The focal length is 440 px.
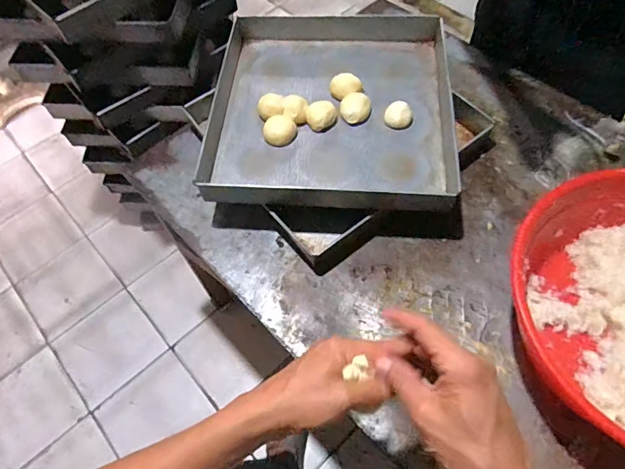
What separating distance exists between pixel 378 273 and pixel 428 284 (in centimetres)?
8.7

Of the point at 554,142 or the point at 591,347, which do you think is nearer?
the point at 591,347

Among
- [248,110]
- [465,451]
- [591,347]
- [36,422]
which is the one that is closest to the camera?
[465,451]

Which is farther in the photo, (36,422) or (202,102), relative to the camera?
(36,422)

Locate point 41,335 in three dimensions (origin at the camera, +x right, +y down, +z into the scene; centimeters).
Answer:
(-98.3, 36.8, 158.0)

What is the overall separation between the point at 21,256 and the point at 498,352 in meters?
1.795

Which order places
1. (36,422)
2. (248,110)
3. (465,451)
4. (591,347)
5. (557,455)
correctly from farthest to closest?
(36,422)
(248,110)
(591,347)
(557,455)
(465,451)

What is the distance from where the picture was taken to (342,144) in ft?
2.785

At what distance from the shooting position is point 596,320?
69.4 cm

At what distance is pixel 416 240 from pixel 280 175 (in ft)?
0.922

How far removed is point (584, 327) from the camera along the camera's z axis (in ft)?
2.279

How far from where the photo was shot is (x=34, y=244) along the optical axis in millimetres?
1752

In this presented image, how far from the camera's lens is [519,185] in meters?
0.848

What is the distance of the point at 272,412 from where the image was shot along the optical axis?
0.362m

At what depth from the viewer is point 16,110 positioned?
6.493 ft

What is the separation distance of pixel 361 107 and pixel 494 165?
290 mm

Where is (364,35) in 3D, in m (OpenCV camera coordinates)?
(0.119, -0.457, 1.000)

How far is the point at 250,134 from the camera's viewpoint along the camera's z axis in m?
0.878

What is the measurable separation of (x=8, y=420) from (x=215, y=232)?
1.277m

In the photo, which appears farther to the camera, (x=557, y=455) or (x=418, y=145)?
(x=418, y=145)

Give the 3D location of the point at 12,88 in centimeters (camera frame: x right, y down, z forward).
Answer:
(-136.7, -66.6, 198.4)

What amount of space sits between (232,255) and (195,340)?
2.769 feet

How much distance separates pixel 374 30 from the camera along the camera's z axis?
39.51 inches
